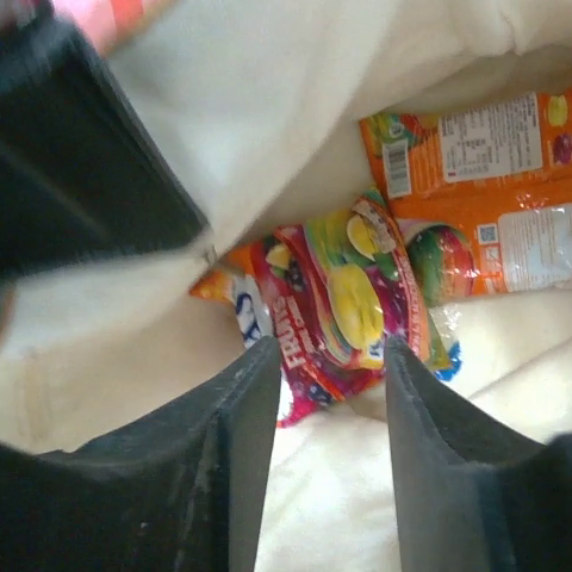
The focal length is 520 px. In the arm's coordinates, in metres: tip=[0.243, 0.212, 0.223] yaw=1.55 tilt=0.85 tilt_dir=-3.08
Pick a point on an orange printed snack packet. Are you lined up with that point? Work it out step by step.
Orange printed snack packet: at (499, 173)
Where the gripper would land if lowered straight down: (367, 306)
Gap right in the picture ≈ 0.080 m
Gap up in the picture ≈ 0.082 m
Picture right, in the arm's axes = (cos(yaw), sin(yaw)) = (cos(1.55), sin(1.55)) = (0.021, 1.000)
Picture up, in the arm's axes = (-sin(yaw), cos(yaw)) = (-1.000, 0.021)
Move = gap right · picture right + gap up · picture up = 0.080 · (0.021, 1.000) + 0.082 · (-1.000, 0.021) = (-0.080, 0.082) m
Target = tip + move = (0.243, 0.212) + (-0.080, 0.082) = (0.163, 0.294) m
Length of the move = √((-0.080)² + 0.082²) = 0.115 m
Lined up (within 0.02 m)? 0.115 ≥ 0.02, so no
